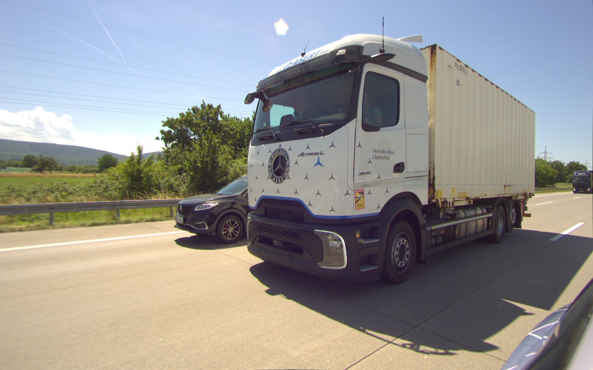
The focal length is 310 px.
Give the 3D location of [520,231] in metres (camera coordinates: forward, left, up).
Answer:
(9.43, -7.01, -1.47)

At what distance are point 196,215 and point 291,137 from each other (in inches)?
150

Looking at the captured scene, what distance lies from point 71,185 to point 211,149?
8740mm

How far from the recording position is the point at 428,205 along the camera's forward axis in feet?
21.1

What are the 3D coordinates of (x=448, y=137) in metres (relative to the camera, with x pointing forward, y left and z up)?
(5.62, -2.87, 0.78)

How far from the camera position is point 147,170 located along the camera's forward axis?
63.0 feet

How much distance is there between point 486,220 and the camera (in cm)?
708

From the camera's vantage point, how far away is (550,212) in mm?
15015

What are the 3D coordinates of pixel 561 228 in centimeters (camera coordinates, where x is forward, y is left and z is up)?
(1005, -882, -148)

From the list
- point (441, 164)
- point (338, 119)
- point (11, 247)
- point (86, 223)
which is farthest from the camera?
point (86, 223)

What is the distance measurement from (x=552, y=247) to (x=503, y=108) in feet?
11.0

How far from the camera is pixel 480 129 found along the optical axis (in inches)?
260

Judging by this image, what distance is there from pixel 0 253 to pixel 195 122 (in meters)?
22.8

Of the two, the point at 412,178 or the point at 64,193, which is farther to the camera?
the point at 64,193

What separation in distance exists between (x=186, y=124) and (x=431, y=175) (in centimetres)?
2647

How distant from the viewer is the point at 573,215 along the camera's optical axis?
1393cm

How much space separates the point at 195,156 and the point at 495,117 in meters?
20.4

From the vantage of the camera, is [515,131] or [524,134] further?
[524,134]

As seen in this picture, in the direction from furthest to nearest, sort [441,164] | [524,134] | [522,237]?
[524,134]
[522,237]
[441,164]

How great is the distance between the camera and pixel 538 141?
996cm

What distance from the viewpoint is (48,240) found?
7619 mm

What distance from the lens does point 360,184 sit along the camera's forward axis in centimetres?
417

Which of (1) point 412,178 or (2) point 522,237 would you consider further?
(2) point 522,237
